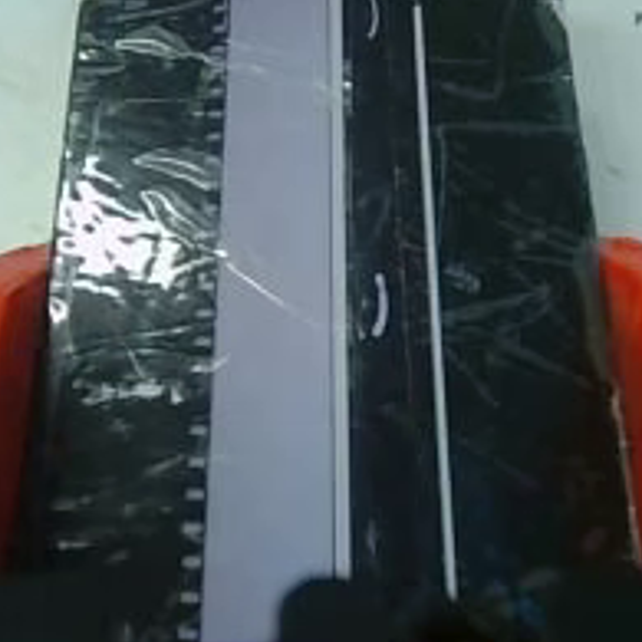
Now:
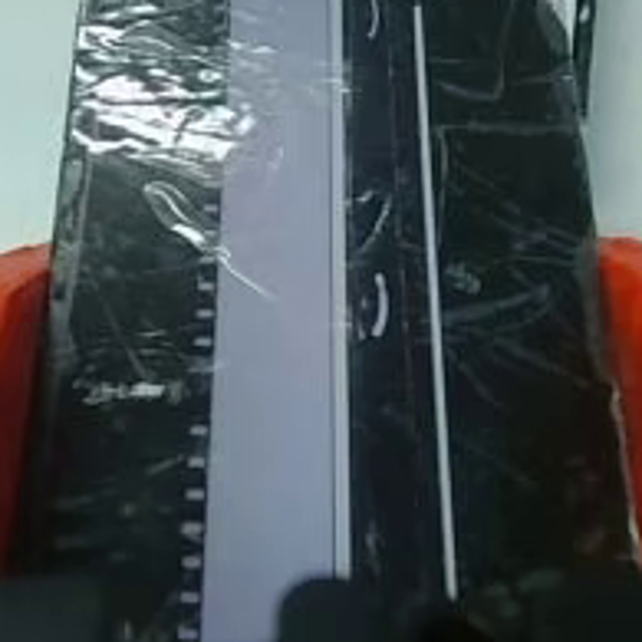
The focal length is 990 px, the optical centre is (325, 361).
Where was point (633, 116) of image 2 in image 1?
out of view
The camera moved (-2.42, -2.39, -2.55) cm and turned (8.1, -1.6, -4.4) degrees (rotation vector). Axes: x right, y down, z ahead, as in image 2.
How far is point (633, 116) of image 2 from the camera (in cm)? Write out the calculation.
Match in image 1: out of view, so can't triangulate
Estimated depth ≈ 20.8 cm
